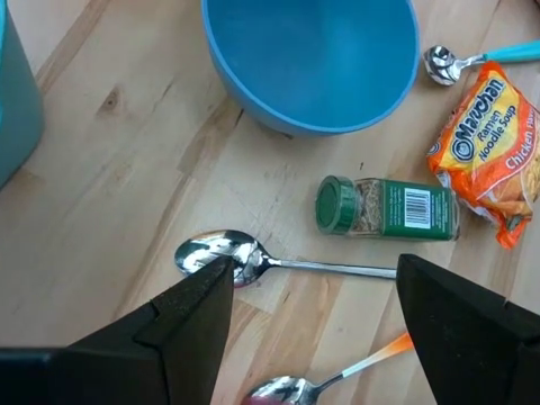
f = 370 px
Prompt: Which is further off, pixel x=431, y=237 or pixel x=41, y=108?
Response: pixel x=431, y=237

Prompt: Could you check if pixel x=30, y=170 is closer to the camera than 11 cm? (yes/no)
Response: no

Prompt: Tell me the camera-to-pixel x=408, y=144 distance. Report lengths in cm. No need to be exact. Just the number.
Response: 32

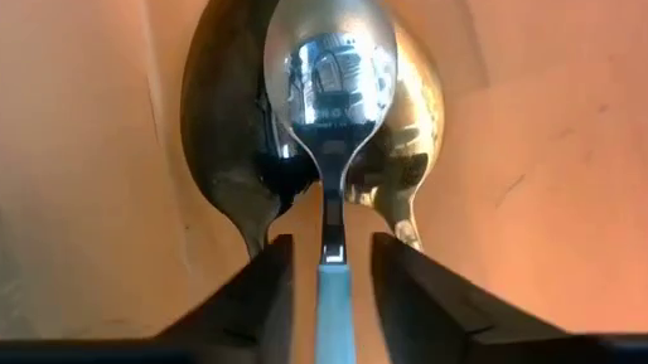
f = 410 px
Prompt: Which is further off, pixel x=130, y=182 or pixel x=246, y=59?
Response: pixel x=130, y=182

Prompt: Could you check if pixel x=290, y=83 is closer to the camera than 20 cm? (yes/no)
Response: yes

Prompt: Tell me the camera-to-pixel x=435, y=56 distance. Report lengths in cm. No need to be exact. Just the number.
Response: 11

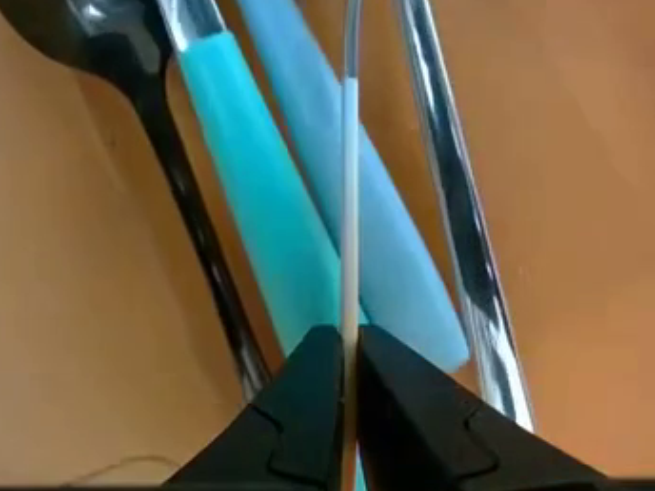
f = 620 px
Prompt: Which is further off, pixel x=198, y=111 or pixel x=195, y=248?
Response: pixel x=195, y=248

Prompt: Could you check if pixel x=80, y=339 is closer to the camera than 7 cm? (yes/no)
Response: no

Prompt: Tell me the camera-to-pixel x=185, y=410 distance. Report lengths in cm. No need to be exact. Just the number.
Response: 14

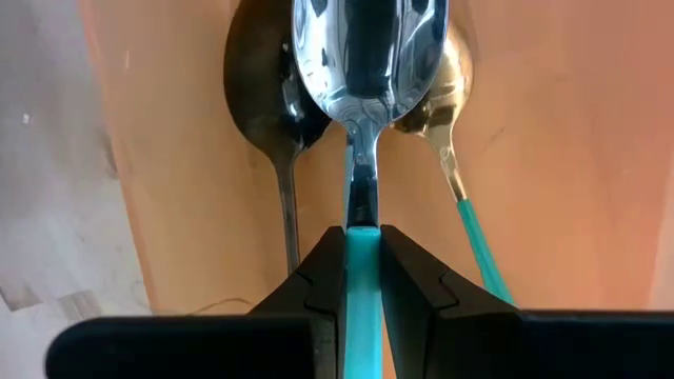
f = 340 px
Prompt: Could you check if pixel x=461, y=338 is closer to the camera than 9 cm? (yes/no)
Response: yes

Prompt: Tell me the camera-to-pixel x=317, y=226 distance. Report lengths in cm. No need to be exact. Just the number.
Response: 15

